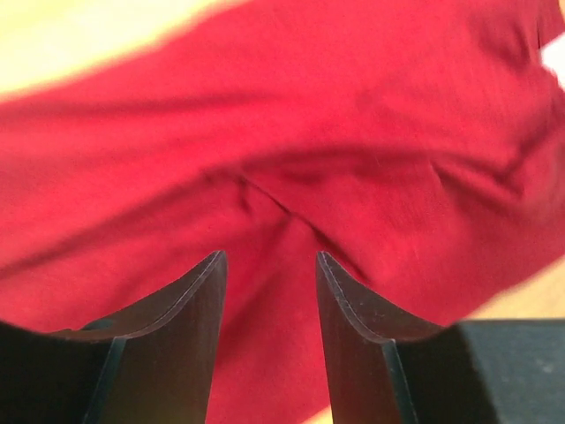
Measured sideways from the fingers, the position of the red cloth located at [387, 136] is 6.6 cm to the right.
The remaining forward travel before the fingers are even with the red cloth is 8.3 cm.
